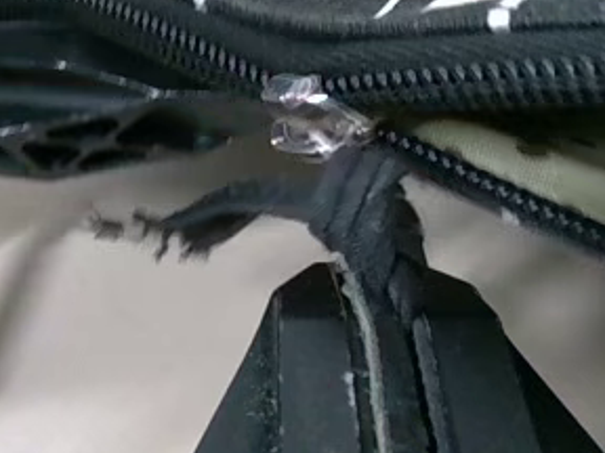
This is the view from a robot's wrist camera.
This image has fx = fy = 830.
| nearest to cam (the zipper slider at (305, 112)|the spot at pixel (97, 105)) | The zipper slider at (305, 112). |
